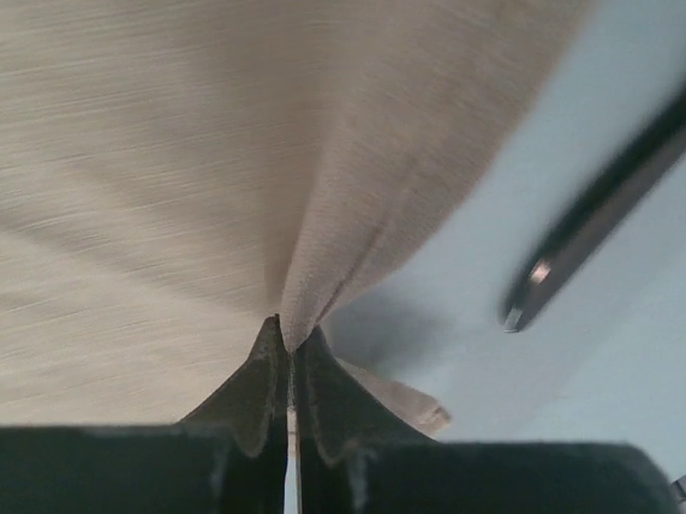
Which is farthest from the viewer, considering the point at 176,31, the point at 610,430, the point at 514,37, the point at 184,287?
the point at 610,430

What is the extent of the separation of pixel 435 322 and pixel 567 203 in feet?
0.19

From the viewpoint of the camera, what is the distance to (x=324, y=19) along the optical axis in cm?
10.1

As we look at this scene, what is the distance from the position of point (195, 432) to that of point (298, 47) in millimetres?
88

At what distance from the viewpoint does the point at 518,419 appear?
278 mm

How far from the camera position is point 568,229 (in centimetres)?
16.9

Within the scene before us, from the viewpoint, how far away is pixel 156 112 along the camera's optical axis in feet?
0.35

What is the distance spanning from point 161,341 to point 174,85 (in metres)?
0.09

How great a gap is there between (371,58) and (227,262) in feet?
0.22

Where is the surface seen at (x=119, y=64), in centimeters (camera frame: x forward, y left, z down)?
(9.7, 4.3, -3.7)

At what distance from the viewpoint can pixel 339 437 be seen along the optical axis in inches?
2.75

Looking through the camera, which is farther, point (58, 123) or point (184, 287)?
point (184, 287)

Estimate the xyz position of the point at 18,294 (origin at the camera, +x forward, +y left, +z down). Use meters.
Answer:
(0.133, 0.089, 0.010)

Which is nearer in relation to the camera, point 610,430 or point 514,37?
point 514,37

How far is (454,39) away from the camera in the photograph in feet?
0.37

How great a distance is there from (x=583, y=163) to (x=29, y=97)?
0.452 ft

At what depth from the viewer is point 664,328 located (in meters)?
0.24

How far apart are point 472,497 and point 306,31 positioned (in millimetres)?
93

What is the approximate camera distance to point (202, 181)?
121 millimetres

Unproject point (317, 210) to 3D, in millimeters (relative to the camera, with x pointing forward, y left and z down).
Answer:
(135, 7, -12)

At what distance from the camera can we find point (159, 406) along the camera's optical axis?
18.9cm

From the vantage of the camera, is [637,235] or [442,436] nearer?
[637,235]

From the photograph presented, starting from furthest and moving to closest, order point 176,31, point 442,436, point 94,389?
point 442,436 > point 94,389 > point 176,31
